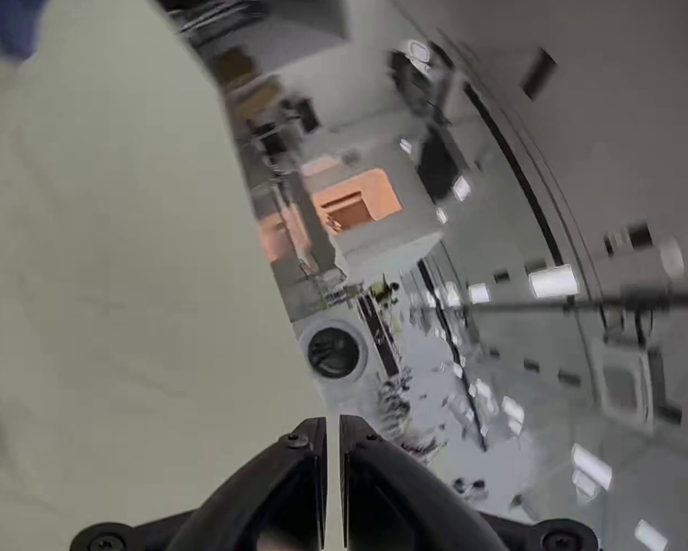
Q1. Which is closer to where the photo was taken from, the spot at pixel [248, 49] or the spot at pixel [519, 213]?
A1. That's the spot at pixel [248, 49].

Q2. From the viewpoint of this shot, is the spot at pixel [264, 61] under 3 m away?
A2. No.

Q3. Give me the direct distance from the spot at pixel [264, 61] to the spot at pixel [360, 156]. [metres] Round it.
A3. About 3.2 m.

